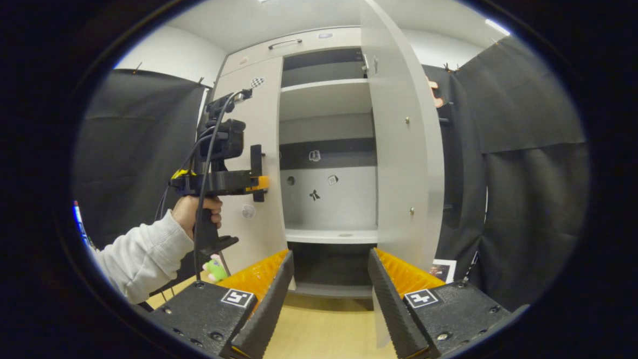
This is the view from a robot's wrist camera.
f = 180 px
Depth estimate for the spot at (401, 123), please. Use m. Answer in a sentence.

Its depth is about 0.098 m.

Where along the depth axis is the spot at (398, 262), counting from the camera? Use m. Tell me briefly.

Around 0.097 m.

Give me the depth of the spot at (355, 87). Use m. Tell me briefly.

Roughly 0.242 m.

What distance is the spot at (206, 285) from the camera at? Use m. Answer in a sentence.

The spot at (206, 285) sits about 0.061 m away.

the depth at the spot at (382, 69)? Use m. Tell me briefly.

0.116 m, roughly.

I need the actual distance from the spot at (401, 123) to the spot at (382, 69), not the on-screen one. Use m. Answer in a sentence.

It's about 0.072 m.

Please determine how far apart the spot at (355, 87) and the spot at (294, 173) are. Use m. Tell me briefly.

Around 0.270 m, point to point.

From where this photo was taken, how far away is the spot at (454, 103)? Use m. Tell me briefly.

0.418 m from the camera.

